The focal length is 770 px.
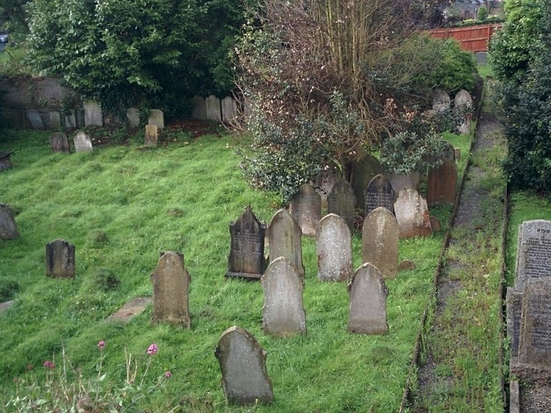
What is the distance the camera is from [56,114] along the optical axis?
24680 mm

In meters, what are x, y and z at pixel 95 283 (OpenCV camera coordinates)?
(-2.85, 1.21, 12.30)

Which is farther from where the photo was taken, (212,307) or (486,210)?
(486,210)

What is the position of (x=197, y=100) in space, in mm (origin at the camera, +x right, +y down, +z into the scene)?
(-2384, -3256, 23779)

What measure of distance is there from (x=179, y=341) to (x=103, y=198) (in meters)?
7.88

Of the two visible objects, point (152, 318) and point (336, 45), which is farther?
point (336, 45)

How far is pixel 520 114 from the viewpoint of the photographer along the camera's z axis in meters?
15.6

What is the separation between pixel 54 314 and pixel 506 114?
34.3ft

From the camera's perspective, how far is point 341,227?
457 inches

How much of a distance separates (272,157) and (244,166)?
0.82m

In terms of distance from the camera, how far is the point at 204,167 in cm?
1891

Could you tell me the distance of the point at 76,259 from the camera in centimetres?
1357

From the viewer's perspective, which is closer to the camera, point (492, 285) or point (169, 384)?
point (169, 384)

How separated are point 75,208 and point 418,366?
9.83 meters

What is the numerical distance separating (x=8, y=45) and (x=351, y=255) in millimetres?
22079

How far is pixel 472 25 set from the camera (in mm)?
35791

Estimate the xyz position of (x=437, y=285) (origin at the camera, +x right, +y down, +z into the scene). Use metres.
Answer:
(2.42, 1.19, 11.41)

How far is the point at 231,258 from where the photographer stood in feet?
40.4

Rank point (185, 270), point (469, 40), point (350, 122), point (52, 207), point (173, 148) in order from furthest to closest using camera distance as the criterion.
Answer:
point (469, 40)
point (173, 148)
point (52, 207)
point (350, 122)
point (185, 270)

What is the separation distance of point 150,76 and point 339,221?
476 inches

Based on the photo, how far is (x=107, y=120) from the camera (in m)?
23.8

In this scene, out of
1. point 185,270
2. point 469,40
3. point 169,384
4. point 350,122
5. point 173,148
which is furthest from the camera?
point 469,40

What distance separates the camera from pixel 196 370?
9.32 metres
